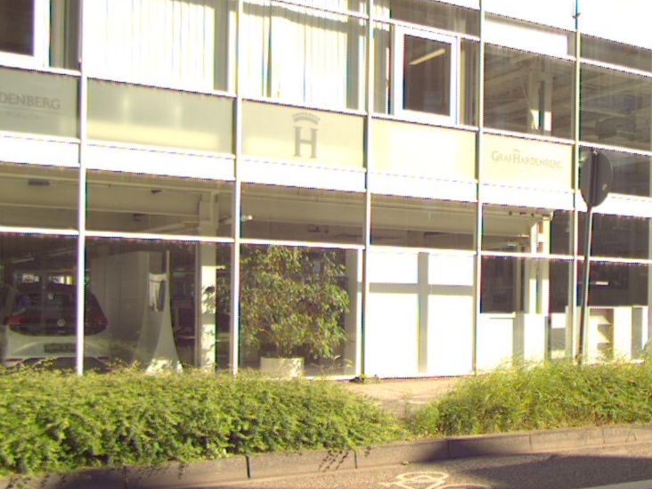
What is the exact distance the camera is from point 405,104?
14.1m

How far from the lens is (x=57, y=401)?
22.3ft

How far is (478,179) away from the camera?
14.8 meters

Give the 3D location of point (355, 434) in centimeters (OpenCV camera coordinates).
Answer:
(27, 163, 776)

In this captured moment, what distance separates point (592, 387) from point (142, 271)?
865 cm

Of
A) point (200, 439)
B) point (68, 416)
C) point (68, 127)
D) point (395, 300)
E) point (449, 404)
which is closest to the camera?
point (68, 416)

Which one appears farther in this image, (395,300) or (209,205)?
(395,300)

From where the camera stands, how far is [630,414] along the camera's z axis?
9373 millimetres

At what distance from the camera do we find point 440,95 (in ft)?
48.3

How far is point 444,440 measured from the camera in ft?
27.0

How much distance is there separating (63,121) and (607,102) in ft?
47.3

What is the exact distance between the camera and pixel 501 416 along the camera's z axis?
8.98 meters

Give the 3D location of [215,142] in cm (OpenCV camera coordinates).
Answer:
(-155, -137, 1253)

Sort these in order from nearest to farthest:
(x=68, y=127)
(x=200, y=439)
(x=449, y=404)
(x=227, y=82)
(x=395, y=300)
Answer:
(x=200, y=439)
(x=449, y=404)
(x=68, y=127)
(x=227, y=82)
(x=395, y=300)

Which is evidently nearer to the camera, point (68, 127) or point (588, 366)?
point (588, 366)

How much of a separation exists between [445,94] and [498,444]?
7.54m

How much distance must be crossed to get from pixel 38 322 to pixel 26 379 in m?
7.05

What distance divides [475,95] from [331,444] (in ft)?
28.1

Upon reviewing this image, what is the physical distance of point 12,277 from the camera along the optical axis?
30.0 metres

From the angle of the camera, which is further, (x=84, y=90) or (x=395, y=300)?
(x=395, y=300)

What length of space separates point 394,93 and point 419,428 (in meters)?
7.11

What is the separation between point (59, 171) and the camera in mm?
12615

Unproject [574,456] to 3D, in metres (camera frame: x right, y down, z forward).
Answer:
(2.18, 1.79, 7.52)
